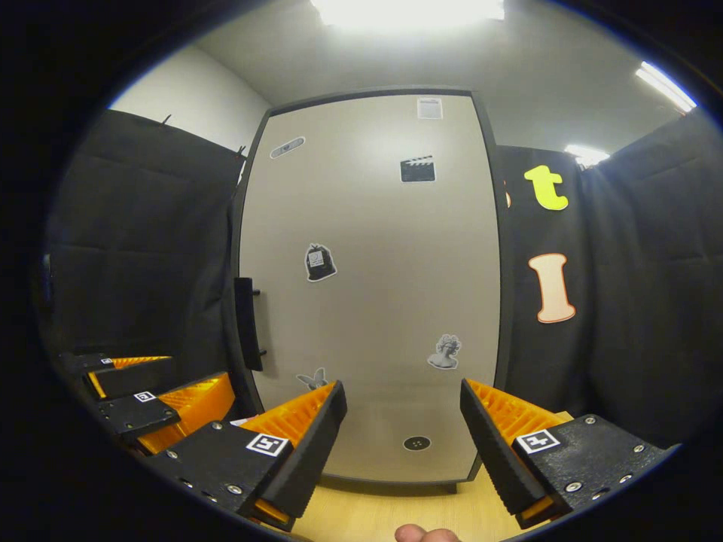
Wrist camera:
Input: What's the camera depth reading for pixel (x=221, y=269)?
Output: 100.4 cm.
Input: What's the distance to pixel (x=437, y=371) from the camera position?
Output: 26.4 cm.
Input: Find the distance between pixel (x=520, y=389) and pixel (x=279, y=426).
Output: 122.5 cm.
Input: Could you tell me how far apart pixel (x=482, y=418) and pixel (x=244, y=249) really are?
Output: 36.7 cm.
